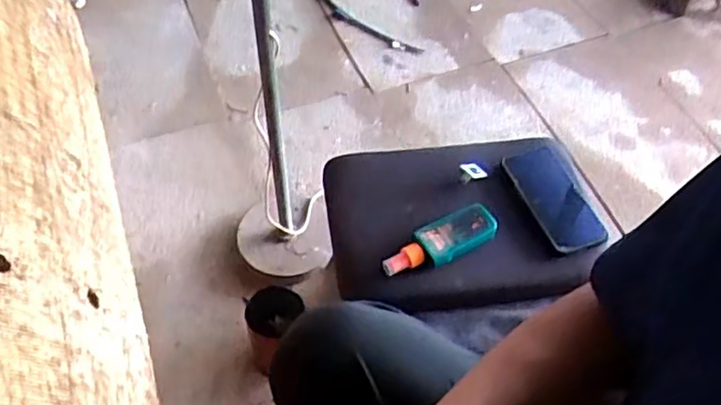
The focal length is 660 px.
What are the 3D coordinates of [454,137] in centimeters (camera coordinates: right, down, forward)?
(19.1, -13.2, 133.0)

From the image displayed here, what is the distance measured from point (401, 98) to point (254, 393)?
68.5 cm

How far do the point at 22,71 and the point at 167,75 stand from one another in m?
0.721

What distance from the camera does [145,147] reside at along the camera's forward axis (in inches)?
49.31

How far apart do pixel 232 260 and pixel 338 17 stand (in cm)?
68.9

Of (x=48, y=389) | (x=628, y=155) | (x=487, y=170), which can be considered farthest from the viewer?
(x=628, y=155)

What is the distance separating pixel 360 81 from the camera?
1.412 meters

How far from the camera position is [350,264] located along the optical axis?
2.642 feet

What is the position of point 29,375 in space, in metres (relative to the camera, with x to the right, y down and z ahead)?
(-0.205, 0.107, 0.409)

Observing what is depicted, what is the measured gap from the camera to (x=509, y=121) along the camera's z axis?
1356mm

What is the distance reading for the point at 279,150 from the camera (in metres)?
0.972

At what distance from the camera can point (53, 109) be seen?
0.617m

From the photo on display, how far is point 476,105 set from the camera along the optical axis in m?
1.379

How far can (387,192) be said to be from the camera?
2.875ft

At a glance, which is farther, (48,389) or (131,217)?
(131,217)

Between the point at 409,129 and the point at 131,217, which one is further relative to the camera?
the point at 409,129

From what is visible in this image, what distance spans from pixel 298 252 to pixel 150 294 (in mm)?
250

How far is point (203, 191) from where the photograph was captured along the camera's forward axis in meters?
1.228

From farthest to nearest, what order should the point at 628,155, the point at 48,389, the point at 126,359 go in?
the point at 628,155 → the point at 126,359 → the point at 48,389

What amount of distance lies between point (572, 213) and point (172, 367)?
2.084 feet

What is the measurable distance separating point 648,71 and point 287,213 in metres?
0.885

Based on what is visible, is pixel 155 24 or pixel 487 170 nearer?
pixel 487 170

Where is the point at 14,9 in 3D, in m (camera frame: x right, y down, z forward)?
(-0.346, -0.193, 0.659)
